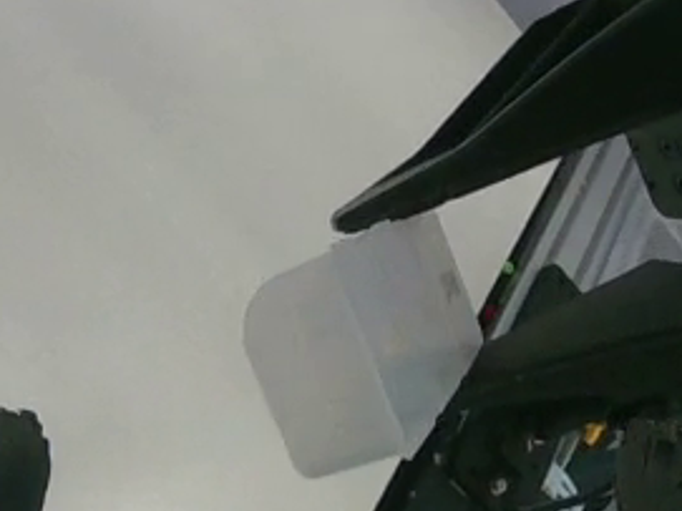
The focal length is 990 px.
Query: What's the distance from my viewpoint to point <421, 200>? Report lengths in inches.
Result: 8.6 in.
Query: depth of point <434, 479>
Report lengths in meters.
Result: 0.589 m.
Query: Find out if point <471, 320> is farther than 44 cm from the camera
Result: No.
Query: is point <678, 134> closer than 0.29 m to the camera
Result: Yes.
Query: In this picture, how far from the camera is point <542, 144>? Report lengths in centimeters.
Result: 20.0 cm.
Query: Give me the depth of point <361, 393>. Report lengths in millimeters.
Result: 179 mm.
